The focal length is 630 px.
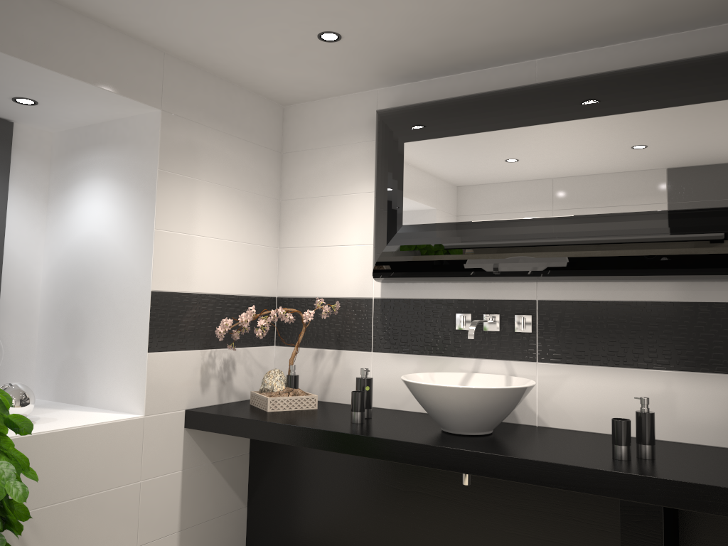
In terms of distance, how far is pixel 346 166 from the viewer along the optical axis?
11.3 ft

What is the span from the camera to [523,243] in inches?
104

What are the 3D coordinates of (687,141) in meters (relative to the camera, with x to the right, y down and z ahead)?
(1.21, -0.41, 2.35)

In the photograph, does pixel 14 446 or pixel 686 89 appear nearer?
pixel 14 446

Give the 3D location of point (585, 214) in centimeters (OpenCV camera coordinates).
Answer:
(88, -15, 251)

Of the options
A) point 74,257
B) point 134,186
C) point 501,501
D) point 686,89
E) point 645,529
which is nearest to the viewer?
point 645,529

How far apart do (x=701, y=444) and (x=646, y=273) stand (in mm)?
698

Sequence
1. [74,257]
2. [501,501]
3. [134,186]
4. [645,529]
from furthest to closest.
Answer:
[74,257] > [134,186] > [501,501] > [645,529]

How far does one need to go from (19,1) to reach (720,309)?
2936mm

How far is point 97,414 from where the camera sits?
2819 mm

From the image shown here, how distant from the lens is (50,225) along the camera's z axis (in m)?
3.31

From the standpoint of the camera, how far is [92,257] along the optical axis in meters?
3.10

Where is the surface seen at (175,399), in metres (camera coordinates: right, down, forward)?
(-0.89, 0.69, 2.96)

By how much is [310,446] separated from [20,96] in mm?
1988

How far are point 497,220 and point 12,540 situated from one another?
7.33ft

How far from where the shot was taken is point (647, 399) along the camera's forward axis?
2216 mm

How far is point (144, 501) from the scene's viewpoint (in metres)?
2.79

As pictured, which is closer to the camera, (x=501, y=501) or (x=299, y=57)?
(x=501, y=501)

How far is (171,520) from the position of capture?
2918mm

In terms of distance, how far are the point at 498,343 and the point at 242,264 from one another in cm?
140

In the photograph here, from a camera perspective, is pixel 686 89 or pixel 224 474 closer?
pixel 686 89

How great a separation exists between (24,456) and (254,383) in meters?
1.49

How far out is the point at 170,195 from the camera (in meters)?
2.97
